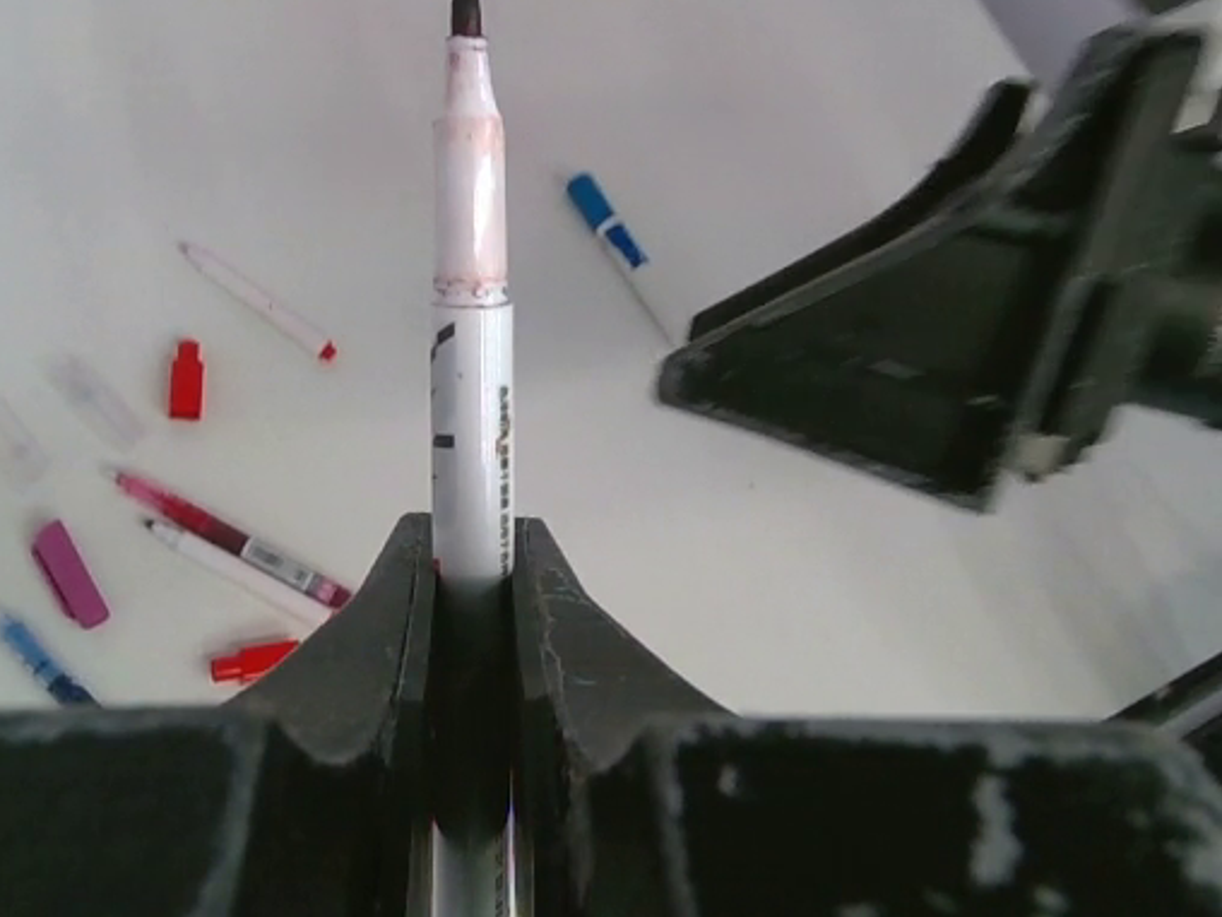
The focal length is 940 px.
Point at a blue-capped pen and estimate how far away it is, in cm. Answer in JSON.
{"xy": [585, 193], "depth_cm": 51.2}
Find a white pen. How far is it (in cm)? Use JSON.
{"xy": [472, 318], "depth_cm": 10.5}
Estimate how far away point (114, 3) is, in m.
0.473
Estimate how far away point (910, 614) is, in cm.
48.0
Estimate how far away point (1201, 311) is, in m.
0.207
